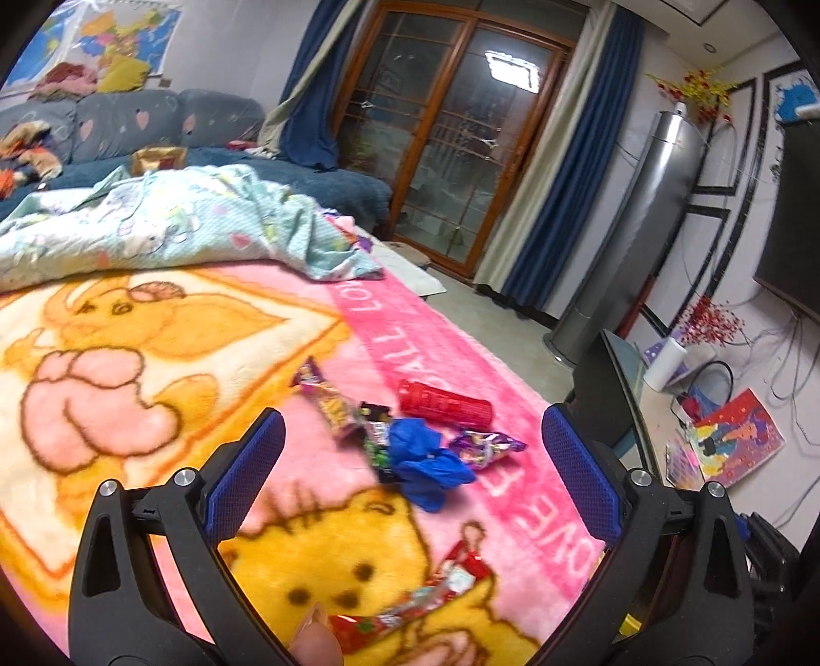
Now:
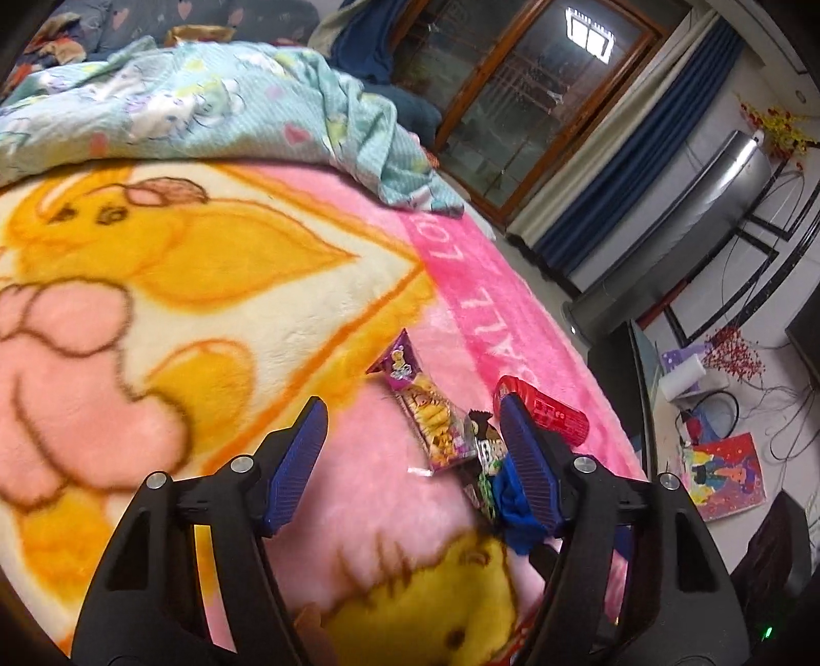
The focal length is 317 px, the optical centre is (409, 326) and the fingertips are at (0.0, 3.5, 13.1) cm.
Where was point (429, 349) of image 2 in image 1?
[341, 371]
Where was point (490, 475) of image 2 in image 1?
[385, 445]
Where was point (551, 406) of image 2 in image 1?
[442, 396]
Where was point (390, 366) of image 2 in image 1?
[301, 377]
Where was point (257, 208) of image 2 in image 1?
[219, 297]
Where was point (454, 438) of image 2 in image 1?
[346, 417]
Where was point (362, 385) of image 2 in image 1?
[290, 396]
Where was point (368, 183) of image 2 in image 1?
[298, 267]
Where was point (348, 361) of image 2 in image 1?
[281, 383]
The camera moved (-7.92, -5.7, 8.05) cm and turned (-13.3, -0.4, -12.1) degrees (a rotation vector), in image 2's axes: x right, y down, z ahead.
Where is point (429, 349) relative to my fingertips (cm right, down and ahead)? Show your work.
In image 1: (341, 371)
Lens distortion: small
With the camera's turn undone = (341, 371) rotated by (13.3, 0.4, 12.1) degrees = (343, 283)
Parallax in x = 343 - 429 = -86 px
Pixels from centre = 343 - 409 = -66 px
Depth = (focal length * move right - pixels from centre * move ahead) / parallax = (317 * (-7.92) - (-66) * 8.05) / (-86) = (-2510.64 - (-531.3)) / (-86) = -1979.34 / (-86) = 23.0 cm
Right of the camera = (x - centre x) * depth / focal length = (429 - 409) * 23.0 / 317 = 1.5 cm
Down from the camera = (y - centre y) * depth / focal length = (349 - 326) * 23.0 / 317 = 1.7 cm
Offset = (right, down, depth) - fingertips = (1.5, 1.7, 23.0) - (0.0, 3.5, 13.1) = (1.5, -1.8, 9.9) cm
Between the fingers? no
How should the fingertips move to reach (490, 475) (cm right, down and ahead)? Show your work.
In image 1: (385, 445)
Lens distortion: too large to triangulate
Estimated depth ~ 16.3 cm
Right of the camera ~ 4.7 cm
Down from the camera ~ 8.5 cm
Offset = (right, down, depth) - fingertips = (4.7, 8.5, 16.3) - (0.0, 3.5, 13.1) = (4.7, 5.0, 3.2) cm
Between the fingers? no
